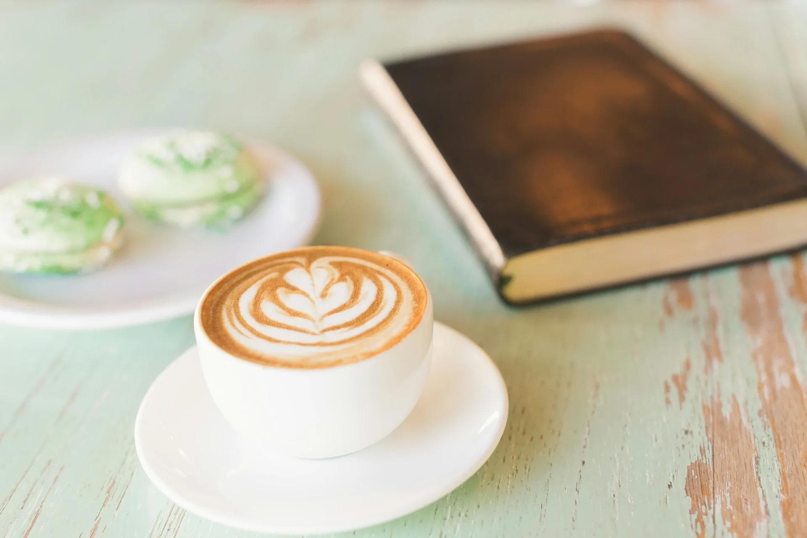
The overall length of the green frosted pastry at column 193, row 179 works out to 2.9 in.
Of the white coffee cup and the green frosted pastry at column 193, row 179, the more remote from the camera is the green frosted pastry.
Between the green frosted pastry at column 193, row 179 and the brown coffee at column 314, row 307, the distance is 6.9 in.
The white coffee cup is approximately 3.2 in in width.
The image puts the brown coffee at a depth of 18.2 in.
